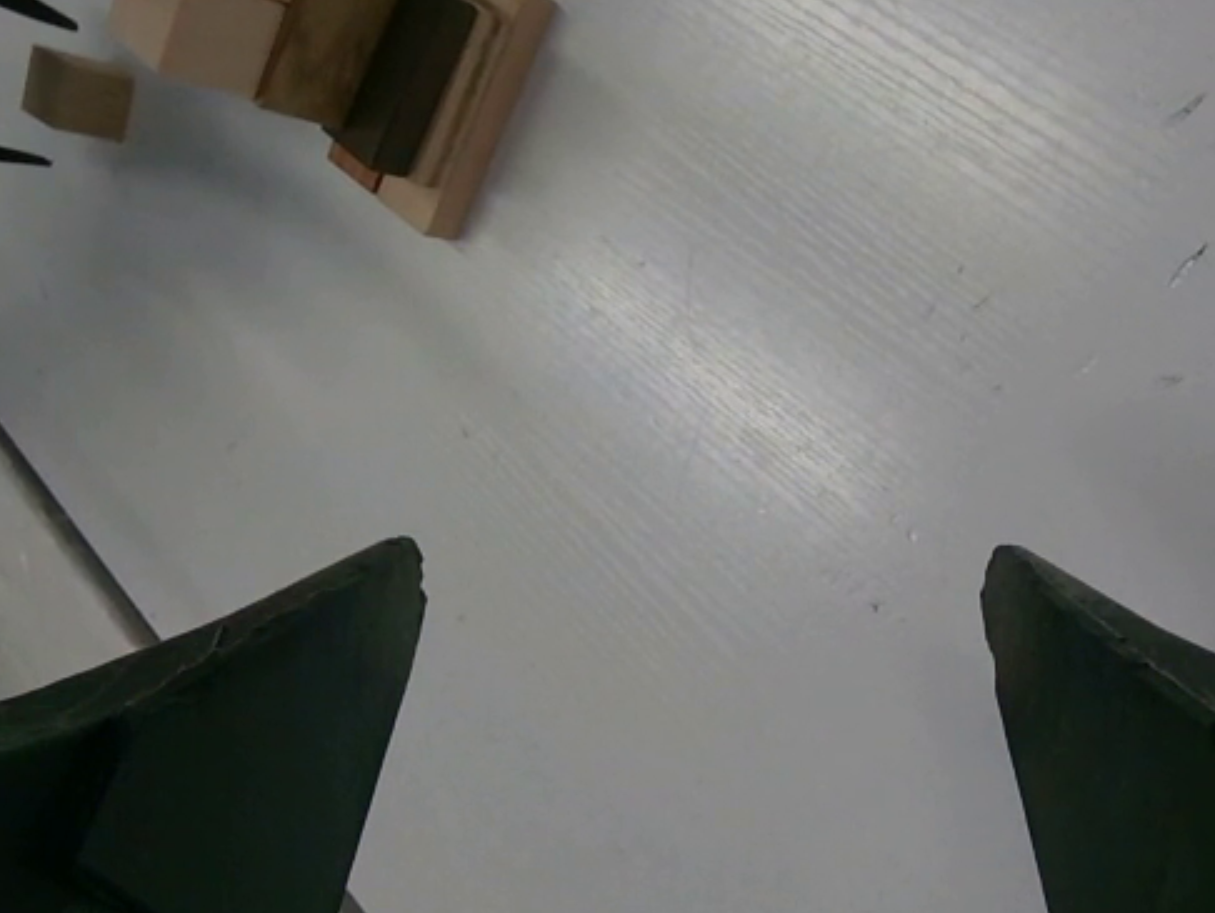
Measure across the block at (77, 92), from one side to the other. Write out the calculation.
Physical size ≈ 3.1 cm
Opposite edges: (69, 130), (85, 59)
Apparent size = √((85 - 69)² + (130 - 59)²) = 73 px
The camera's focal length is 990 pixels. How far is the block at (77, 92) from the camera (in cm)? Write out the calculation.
Depth = focal length · physical size / apparent size = 990 · 3.1 / 73 = 42.0 cm
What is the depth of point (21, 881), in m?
0.068
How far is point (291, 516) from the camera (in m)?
0.404
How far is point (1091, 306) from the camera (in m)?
0.247
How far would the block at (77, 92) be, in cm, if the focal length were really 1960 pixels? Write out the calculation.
Depth = focal length · physical size / apparent size = 1960 · 3.1 / 73 = 83.2 cm
